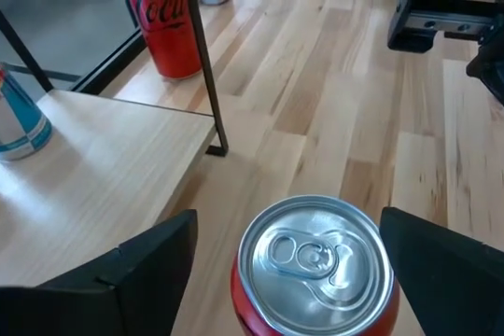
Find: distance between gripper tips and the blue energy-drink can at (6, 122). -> Distance from the claw tips to the blue energy-drink can at (6, 122) is estimated at 254 millimetres.
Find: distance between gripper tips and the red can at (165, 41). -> Distance from the claw tips to the red can at (165, 41) is estimated at 318 millimetres.
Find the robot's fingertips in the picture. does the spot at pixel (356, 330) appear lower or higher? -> In the picture, the spot at pixel (356, 330) appears lower than the robot's fingertips.
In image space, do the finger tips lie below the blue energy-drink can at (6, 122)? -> Yes.
